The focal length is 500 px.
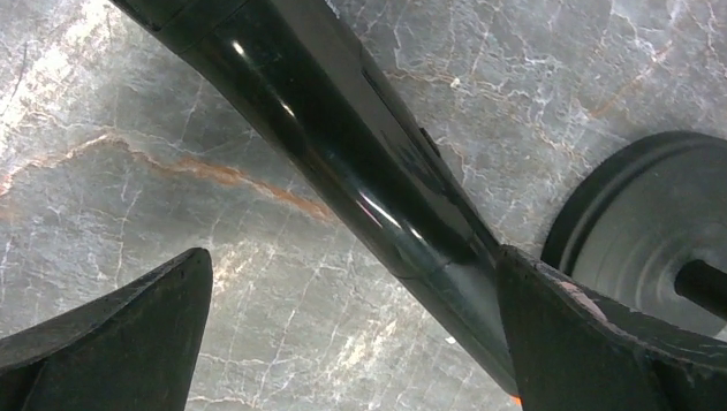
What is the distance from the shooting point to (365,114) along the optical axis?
129 millimetres

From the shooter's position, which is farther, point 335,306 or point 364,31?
point 335,306

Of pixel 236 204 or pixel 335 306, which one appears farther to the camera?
pixel 335 306

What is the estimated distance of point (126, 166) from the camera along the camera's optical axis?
0.491 ft

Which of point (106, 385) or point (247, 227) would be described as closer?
point (106, 385)

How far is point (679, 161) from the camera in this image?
0.624 ft

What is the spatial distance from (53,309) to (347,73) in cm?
12.2

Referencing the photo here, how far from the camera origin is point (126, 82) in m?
0.142

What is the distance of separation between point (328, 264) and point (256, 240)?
0.092 feet

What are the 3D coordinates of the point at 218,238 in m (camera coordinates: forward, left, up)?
(0.166, 0.049, -0.011)

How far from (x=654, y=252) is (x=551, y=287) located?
0.374ft

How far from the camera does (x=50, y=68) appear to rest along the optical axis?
13.5 centimetres

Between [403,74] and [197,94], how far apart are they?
0.066 m

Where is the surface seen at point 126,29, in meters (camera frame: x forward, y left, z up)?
(0.137, 0.066, 0.049)

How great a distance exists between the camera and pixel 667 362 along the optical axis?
0.069 metres

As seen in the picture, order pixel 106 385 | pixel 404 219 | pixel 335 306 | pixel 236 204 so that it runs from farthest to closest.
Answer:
pixel 335 306, pixel 236 204, pixel 404 219, pixel 106 385

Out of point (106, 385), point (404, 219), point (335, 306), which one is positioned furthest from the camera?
point (335, 306)

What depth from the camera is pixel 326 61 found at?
11.9 centimetres

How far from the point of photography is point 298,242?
6.88 inches

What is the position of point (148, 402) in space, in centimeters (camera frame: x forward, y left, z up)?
(10.4, 4.5, -4.1)

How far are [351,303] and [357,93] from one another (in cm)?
9.1

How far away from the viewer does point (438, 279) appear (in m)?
0.154

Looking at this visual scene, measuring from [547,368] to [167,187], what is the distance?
119 millimetres
